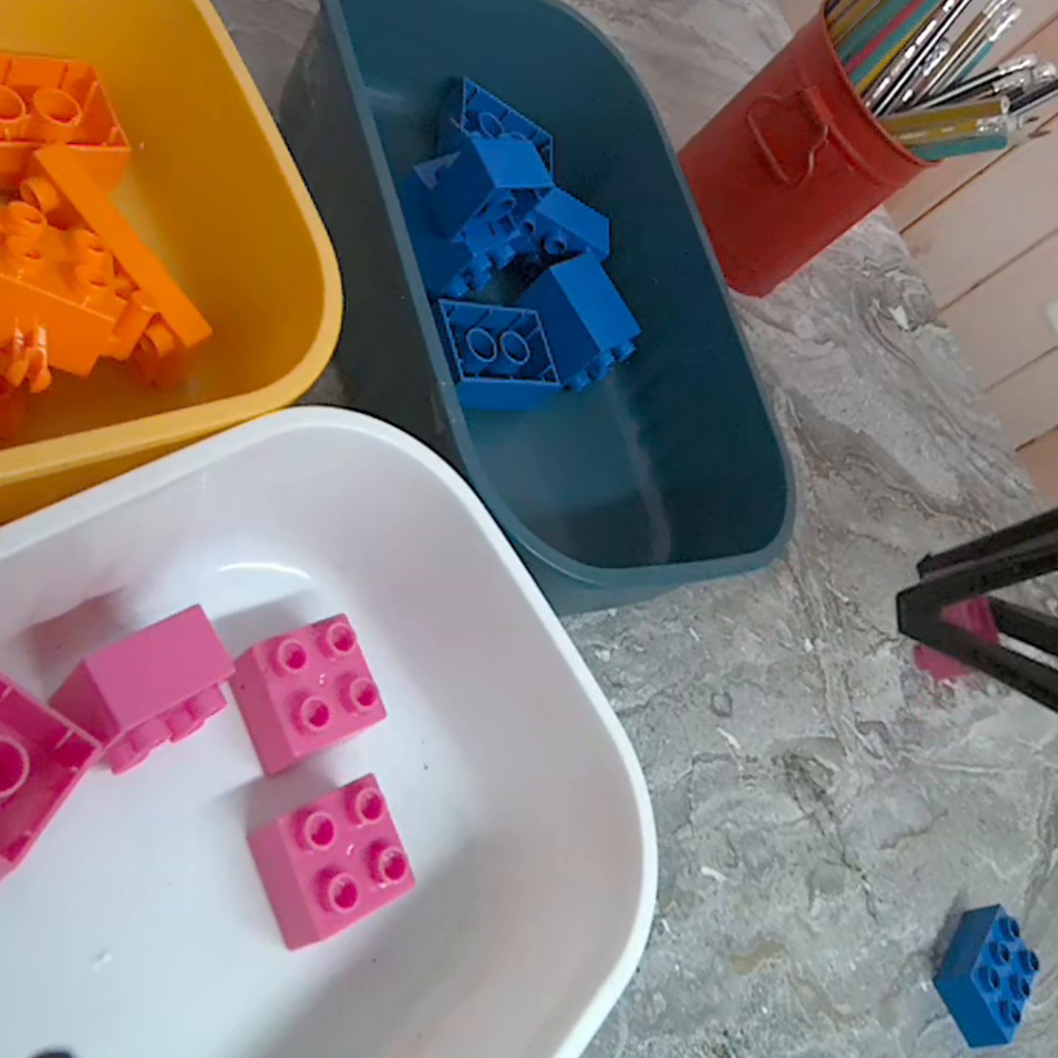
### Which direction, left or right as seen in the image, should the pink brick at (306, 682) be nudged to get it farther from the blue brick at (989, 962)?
left

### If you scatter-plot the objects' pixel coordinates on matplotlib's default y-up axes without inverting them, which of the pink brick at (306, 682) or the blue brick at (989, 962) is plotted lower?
the pink brick

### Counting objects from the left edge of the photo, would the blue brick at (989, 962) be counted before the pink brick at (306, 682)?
no

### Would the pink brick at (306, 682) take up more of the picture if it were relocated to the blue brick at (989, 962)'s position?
no

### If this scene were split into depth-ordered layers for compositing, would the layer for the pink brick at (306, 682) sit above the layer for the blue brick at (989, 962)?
yes

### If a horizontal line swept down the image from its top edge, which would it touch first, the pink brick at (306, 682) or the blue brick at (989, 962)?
the pink brick

